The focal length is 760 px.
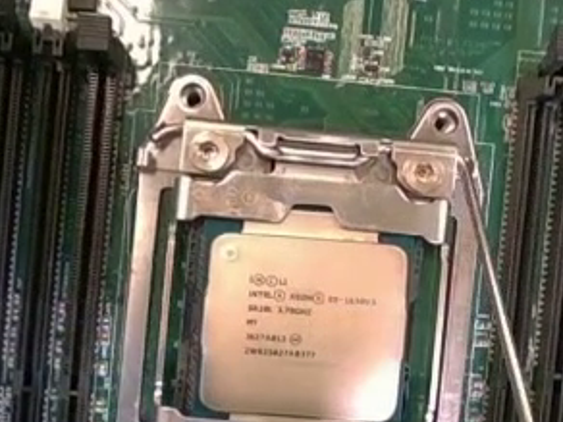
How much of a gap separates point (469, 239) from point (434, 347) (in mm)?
25

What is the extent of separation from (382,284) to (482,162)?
3.7 cm

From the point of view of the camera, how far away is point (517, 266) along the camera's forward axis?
0.562 ft

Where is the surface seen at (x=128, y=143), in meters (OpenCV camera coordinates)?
(-0.034, -0.015, 0.167)

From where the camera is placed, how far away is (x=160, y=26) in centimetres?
16.9

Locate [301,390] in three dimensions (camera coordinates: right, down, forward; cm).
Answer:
(0.4, 3.8, 16.1)

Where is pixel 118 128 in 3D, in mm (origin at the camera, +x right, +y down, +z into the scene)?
(-36, -18, 167)

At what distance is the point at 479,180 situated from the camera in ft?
0.565

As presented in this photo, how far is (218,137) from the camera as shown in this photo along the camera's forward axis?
16.3 cm

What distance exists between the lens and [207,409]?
0.160m

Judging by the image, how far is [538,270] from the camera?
17.2 cm

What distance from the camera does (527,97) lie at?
0.170 metres

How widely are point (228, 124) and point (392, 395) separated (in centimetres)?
6.8

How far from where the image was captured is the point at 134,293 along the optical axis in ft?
0.542

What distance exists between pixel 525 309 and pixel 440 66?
57mm

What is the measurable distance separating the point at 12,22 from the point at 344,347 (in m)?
0.096

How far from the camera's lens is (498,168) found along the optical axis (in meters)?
0.173

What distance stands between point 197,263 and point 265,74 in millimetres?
45
